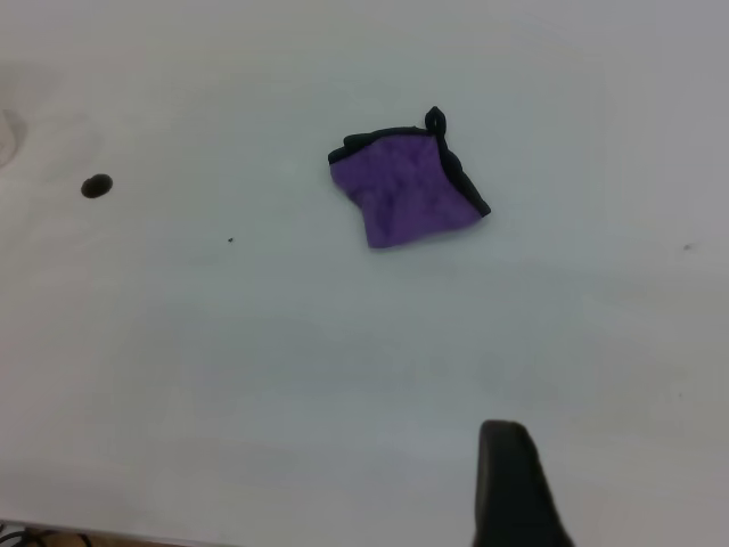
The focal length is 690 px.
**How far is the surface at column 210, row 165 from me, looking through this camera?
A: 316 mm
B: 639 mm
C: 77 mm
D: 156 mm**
B

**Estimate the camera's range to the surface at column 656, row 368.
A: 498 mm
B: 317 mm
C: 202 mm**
A

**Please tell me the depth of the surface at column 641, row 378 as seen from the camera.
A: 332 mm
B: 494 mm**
B

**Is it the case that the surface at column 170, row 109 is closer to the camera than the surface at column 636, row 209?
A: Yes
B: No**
B

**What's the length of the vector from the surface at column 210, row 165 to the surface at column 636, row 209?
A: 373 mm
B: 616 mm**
A

